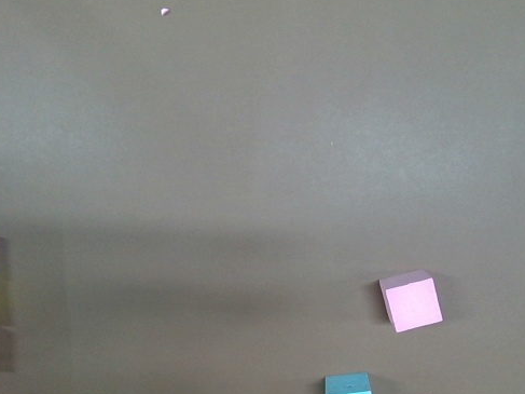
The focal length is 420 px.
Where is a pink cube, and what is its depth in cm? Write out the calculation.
Position in the image: (410, 294)
Opposite edges: (386, 307), (435, 294)
Apparent span = sqrt((435 - 386)**2 + (307 - 294)**2) = 51 px
Actual span ~ 6.4 cm
Depth = focal length * actual span / apparent span = 420 * 6.4 / 51 = 52.7 cm
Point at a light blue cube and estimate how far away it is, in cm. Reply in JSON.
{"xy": [347, 391], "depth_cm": 56.5}
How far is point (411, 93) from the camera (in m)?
0.547
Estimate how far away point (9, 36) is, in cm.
54.0
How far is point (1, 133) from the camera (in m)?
0.558
